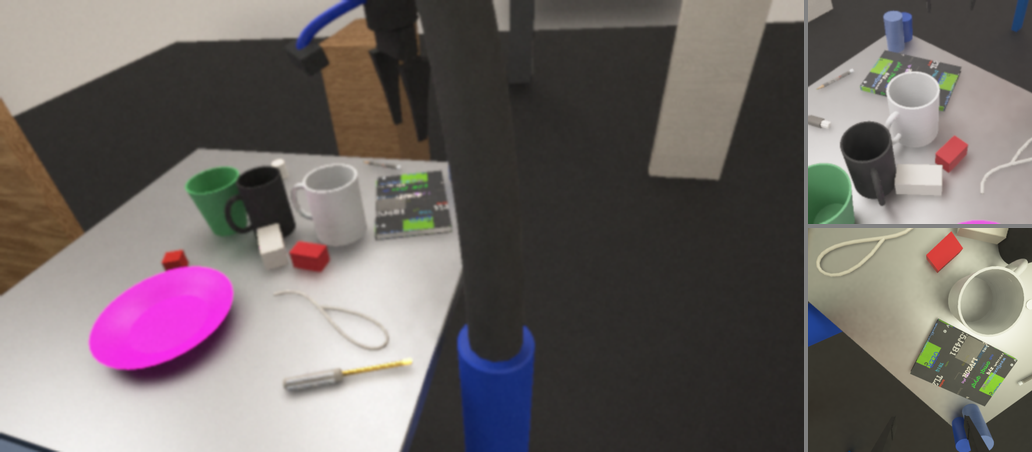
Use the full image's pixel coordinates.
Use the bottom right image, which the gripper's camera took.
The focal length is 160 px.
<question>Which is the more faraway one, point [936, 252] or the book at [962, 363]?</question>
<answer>book at [962, 363]</answer>
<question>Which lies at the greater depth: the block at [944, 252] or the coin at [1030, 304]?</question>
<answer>coin</answer>
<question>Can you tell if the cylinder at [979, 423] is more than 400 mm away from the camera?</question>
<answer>no</answer>
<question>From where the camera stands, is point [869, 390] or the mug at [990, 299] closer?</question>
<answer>mug at [990, 299]</answer>
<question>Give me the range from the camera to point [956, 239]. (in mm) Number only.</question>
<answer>236</answer>
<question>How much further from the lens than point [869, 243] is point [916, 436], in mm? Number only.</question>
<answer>1260</answer>
